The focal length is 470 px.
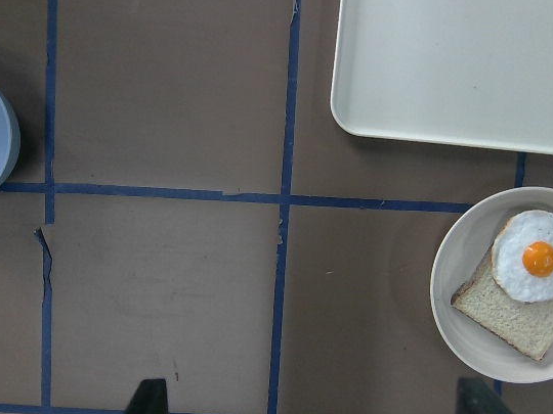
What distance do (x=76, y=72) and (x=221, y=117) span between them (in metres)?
0.152

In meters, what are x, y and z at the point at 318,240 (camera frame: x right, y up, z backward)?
(0.044, -0.035, -0.491)

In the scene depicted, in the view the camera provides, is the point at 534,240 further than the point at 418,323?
No

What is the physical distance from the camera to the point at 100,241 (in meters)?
0.487

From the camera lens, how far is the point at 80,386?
19.48 inches

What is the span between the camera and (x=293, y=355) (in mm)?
497

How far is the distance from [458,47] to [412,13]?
57 mm

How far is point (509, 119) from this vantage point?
48.6 cm

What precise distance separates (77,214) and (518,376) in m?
0.480

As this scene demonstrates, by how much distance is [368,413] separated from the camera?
1.647 feet

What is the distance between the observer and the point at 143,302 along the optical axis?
0.491 m

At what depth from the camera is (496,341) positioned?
494 millimetres

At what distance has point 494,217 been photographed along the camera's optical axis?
1.589 feet

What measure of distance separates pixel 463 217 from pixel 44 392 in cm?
46.8

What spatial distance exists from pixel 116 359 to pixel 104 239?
0.418ft

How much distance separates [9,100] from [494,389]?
0.587 meters

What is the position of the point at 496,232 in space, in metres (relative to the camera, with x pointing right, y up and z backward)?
(0.225, -0.026, -0.489)

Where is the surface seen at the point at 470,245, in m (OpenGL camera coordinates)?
(0.200, -0.040, -0.490)

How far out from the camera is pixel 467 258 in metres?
0.491
